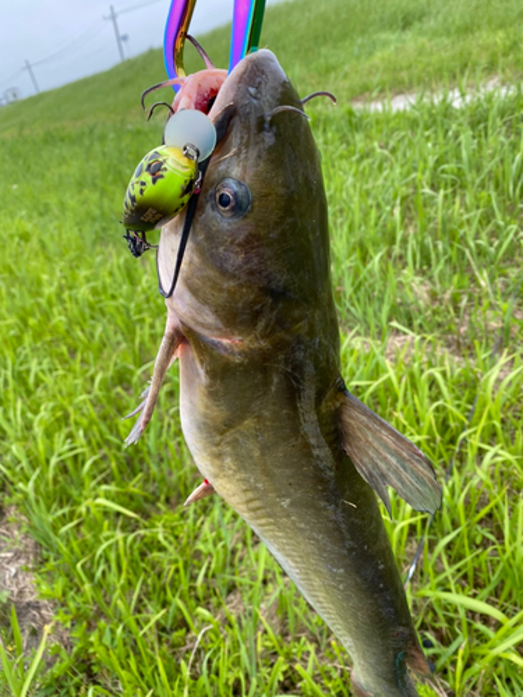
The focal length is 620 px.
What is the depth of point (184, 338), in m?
0.26
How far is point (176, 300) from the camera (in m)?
0.25
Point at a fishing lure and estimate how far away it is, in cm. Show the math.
Position in the image: (166, 176)
Edge pixels: (129, 246), (202, 113)
Span in the image = sqrt((202 - 129)**2 + (246 - 113)**2) = 152 px
Physical span ~ 5.0 cm
Depth = focal length * physical span / span in the image = 620 * 5.0 / 152 = 20.4 cm
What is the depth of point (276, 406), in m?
0.27
